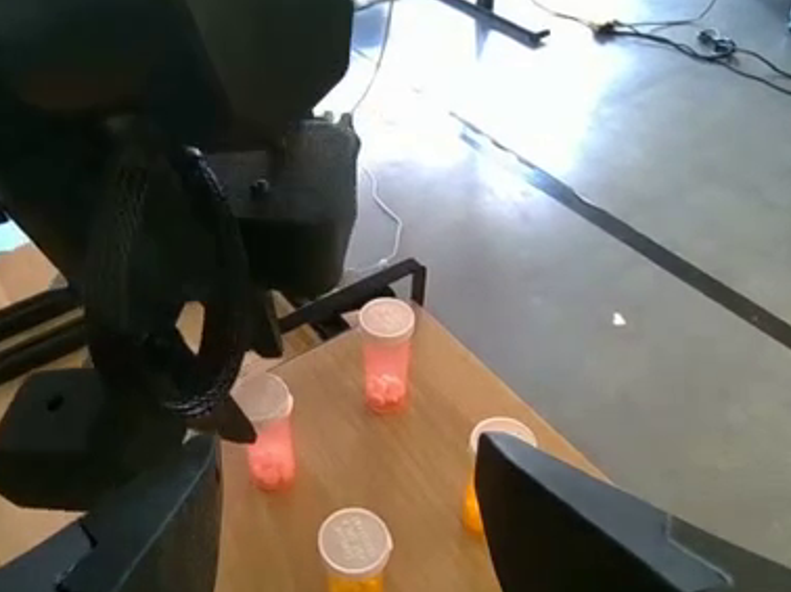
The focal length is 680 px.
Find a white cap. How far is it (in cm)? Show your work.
Position in the image: (354, 532)
Edges: (319, 542), (392, 542)
Size in the image = 392 − 319 = 73 px
True size ≈ 2.7 cm
Distance = focal length × true size ÷ size in the image = 680 × 2.7 ÷ 73 = 25.2 cm
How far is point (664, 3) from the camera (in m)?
2.80
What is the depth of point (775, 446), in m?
1.42
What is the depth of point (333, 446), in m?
0.35
